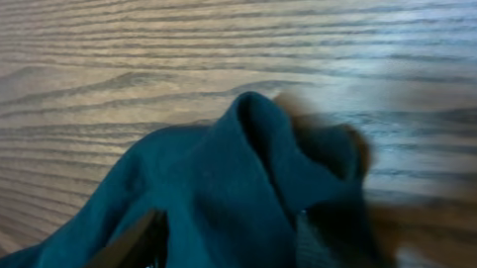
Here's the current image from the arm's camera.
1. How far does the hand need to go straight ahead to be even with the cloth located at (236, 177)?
0.019 metres or so.
